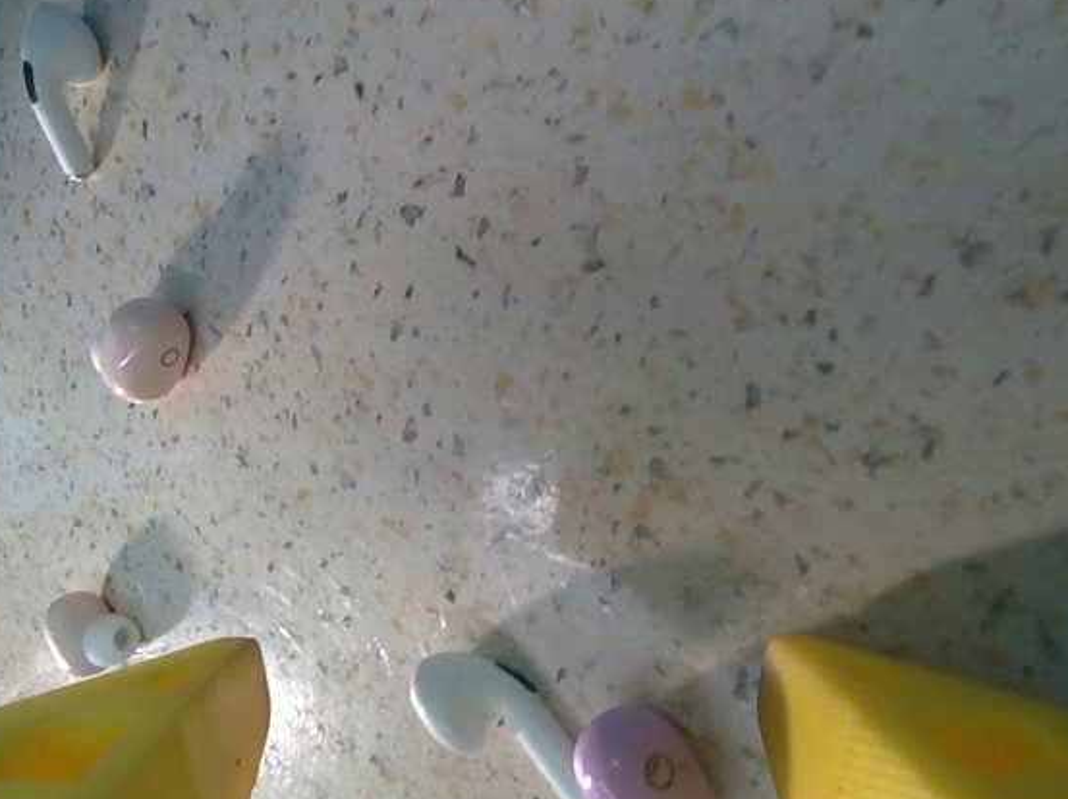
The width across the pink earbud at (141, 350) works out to 16 mm.
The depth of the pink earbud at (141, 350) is 143 mm.
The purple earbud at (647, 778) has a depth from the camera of 99 mm.
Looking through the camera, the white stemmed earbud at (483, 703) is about 116 mm away.
